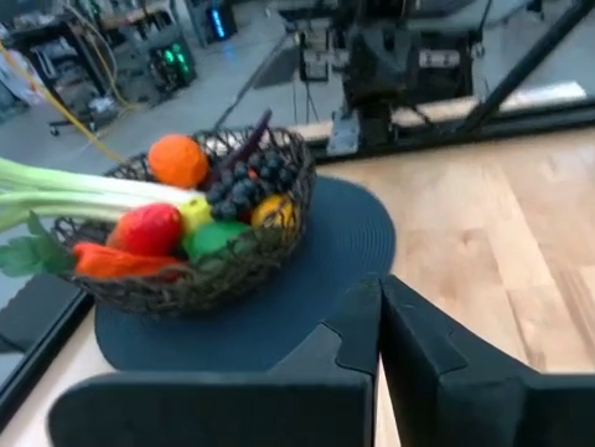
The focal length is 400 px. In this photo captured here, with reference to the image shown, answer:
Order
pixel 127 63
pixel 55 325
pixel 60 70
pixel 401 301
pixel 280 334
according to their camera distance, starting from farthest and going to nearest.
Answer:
pixel 127 63 > pixel 60 70 > pixel 55 325 > pixel 280 334 > pixel 401 301

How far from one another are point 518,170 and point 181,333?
0.468 meters

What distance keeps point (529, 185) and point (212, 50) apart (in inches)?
226.02

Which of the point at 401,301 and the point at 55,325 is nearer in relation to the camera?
the point at 401,301

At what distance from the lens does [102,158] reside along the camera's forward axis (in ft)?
11.620

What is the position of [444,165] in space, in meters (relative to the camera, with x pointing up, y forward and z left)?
(0.085, 0.571, -0.216)

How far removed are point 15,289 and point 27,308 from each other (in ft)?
1.101

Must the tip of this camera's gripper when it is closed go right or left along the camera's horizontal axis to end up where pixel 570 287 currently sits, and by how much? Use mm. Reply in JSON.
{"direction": "right", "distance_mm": 236}

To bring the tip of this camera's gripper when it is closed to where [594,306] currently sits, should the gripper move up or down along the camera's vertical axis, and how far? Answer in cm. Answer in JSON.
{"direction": "down", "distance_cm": 5.3}

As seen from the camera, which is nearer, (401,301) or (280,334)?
(401,301)

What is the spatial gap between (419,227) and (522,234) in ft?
0.379

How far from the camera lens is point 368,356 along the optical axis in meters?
0.064

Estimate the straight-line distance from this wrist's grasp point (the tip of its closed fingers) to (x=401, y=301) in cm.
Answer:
2.2

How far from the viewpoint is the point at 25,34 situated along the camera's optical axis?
3841 mm

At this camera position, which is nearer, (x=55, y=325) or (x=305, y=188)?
(x=305, y=188)

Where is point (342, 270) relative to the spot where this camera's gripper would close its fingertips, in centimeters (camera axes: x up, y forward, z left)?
(-3.3, 34.5, -3.1)

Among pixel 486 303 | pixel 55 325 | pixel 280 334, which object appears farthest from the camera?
pixel 55 325

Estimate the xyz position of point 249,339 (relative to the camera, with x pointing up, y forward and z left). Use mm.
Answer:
(-117, 411, 47)

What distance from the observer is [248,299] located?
17.90 inches

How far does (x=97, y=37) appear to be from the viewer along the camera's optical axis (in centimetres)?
430.3

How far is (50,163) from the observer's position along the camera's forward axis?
3.745 meters

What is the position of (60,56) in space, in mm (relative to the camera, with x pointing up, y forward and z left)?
(1640, 4190, 2315)

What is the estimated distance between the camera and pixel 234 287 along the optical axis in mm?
412

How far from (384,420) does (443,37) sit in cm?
38.5

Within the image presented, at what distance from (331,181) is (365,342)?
1.806 feet

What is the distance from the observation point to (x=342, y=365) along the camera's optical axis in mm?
60

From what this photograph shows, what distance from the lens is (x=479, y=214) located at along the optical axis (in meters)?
0.468
